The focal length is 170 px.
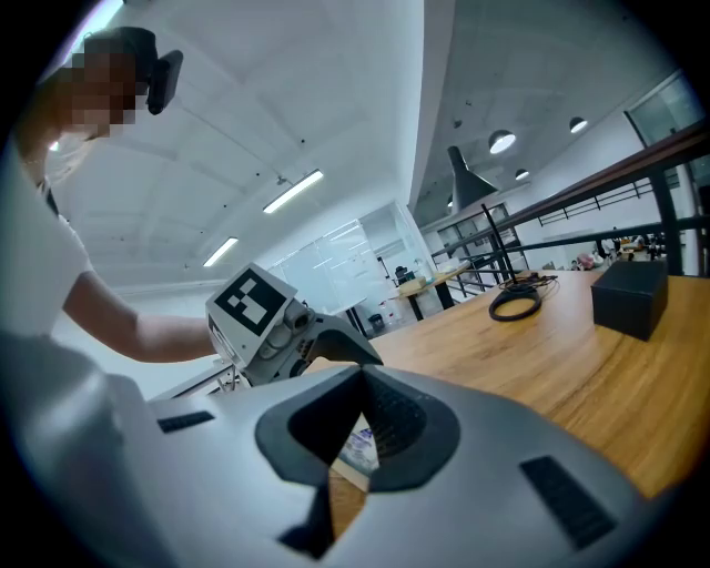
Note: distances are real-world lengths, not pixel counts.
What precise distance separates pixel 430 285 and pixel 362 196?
9.686 feet

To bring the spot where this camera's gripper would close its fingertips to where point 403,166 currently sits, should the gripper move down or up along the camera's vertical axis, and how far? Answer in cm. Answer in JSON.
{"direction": "up", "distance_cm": 195.8}

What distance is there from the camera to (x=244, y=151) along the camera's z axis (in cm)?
205.6

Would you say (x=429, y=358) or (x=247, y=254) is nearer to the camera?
(x=429, y=358)

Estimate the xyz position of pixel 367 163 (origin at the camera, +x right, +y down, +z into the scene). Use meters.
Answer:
(0.224, -2.784, 3.388)

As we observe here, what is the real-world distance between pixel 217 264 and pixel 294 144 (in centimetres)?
431.7

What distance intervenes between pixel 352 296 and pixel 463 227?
557.1 centimetres

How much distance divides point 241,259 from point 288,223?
6.732 feet

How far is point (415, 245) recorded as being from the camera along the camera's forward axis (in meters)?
3.31

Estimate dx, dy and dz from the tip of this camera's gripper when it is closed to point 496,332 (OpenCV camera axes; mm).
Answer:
(328, 60, 209)

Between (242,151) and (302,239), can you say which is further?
(302,239)

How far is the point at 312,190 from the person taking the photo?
142.56 inches

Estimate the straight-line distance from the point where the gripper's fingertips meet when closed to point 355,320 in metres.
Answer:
3.24

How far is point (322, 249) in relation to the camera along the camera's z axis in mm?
3816

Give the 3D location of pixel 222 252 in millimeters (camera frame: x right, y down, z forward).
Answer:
(-3014, -695, 3090)

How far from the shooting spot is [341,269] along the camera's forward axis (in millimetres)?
3739

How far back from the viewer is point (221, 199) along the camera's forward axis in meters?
2.72

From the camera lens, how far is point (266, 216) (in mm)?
3845

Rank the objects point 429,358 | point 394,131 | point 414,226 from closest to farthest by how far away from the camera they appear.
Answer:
point 429,358, point 394,131, point 414,226

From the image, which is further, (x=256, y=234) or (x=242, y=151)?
(x=256, y=234)

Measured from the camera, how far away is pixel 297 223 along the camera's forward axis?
3933mm

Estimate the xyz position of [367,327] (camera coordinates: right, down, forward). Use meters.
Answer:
(0.216, 0.992, 3.665)

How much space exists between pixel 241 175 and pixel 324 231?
2108mm

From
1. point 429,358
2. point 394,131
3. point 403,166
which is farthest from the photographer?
point 403,166

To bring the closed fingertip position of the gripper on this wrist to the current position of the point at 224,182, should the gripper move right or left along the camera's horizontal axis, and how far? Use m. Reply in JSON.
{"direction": "left", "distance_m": 2.539}

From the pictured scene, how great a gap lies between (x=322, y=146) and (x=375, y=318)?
3.62 m

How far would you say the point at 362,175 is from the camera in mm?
3452
